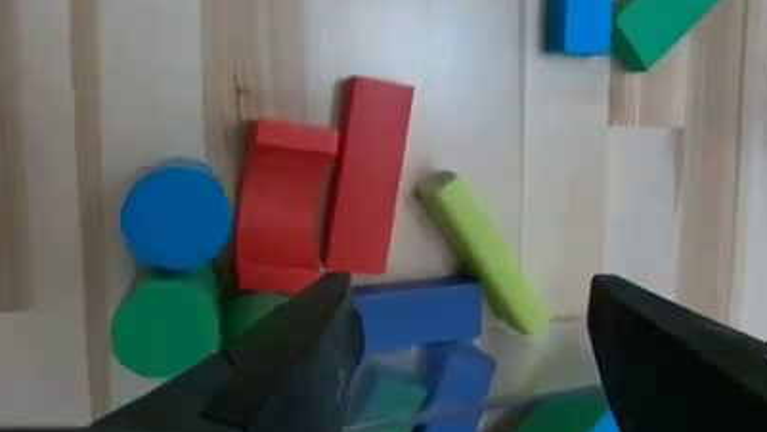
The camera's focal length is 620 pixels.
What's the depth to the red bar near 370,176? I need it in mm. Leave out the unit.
236
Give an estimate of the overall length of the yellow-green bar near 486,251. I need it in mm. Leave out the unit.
80
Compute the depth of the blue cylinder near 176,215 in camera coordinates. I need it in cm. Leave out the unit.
17.4
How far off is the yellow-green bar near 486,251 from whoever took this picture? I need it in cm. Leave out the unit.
24.6
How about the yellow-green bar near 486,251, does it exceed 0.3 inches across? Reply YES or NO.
YES.
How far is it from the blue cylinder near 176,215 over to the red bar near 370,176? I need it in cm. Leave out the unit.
8.1
